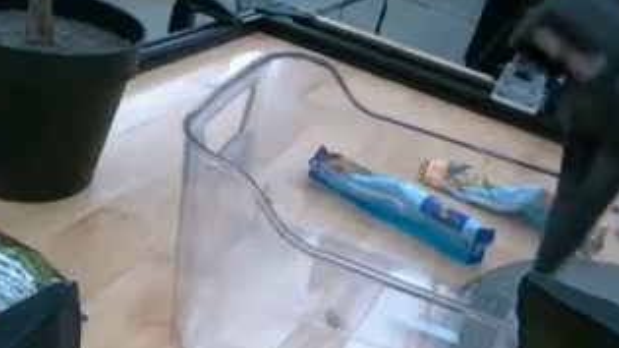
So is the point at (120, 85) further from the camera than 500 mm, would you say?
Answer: no
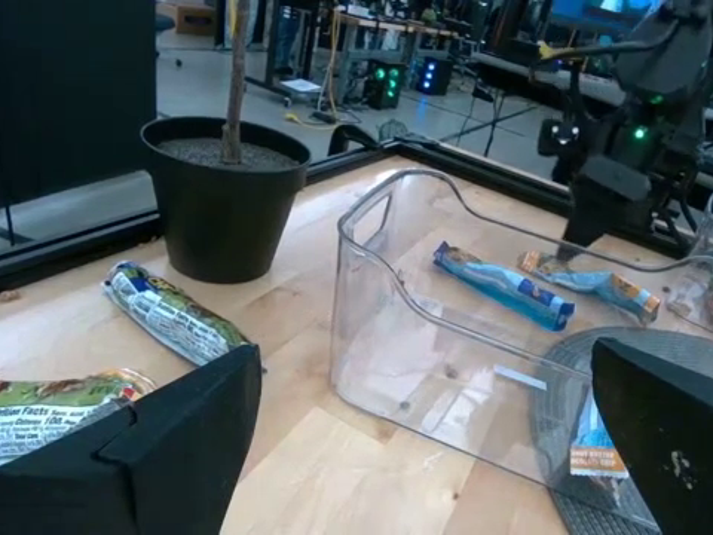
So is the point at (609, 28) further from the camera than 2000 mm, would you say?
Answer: no
